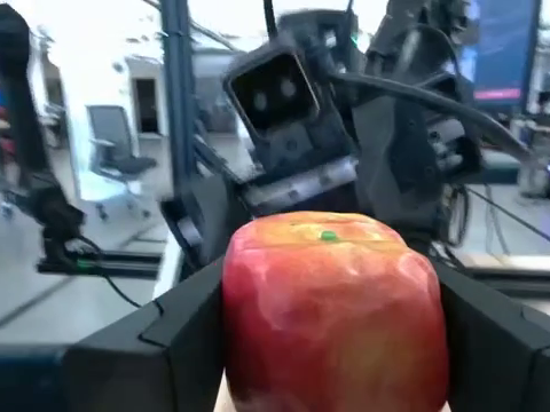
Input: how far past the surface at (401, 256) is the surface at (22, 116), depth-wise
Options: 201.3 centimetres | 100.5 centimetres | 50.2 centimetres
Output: 50.2 centimetres
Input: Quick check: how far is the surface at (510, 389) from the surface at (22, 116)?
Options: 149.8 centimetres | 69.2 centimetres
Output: 69.2 centimetres
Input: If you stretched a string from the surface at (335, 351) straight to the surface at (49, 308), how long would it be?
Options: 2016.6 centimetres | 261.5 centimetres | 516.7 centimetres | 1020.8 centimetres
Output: 261.5 centimetres
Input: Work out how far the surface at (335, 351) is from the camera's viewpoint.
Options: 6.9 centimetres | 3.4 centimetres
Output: 6.9 centimetres
